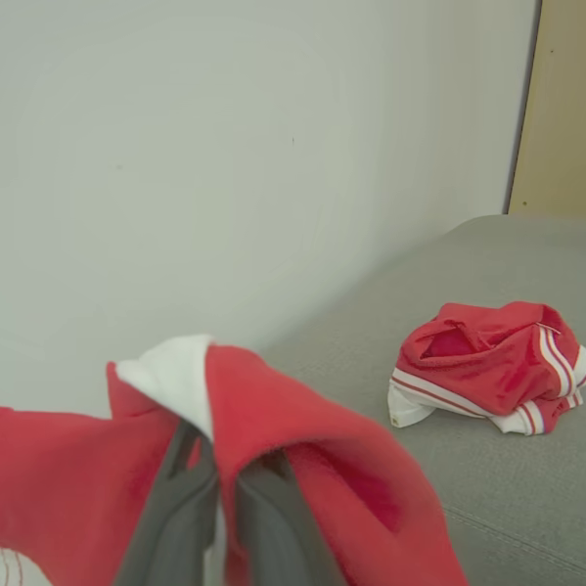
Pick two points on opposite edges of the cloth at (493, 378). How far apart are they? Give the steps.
Actual size ≈ 10.3 cm
Endpoints: (491, 419), (498, 308)
Size in pixels = √((498 - 491)² + (419 - 308)²) = 111 px
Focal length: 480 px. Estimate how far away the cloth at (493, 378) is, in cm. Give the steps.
Depth = focal length · actual size / size in pixels = 480 · 10.3 / 111 = 44.5 cm
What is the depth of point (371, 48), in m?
0.818
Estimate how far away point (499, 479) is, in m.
0.412
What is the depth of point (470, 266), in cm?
81.3
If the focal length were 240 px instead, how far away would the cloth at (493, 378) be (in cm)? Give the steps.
Depth = focal length · actual size / size in pixels = 240 · 10.3 / 111 = 22.3 cm
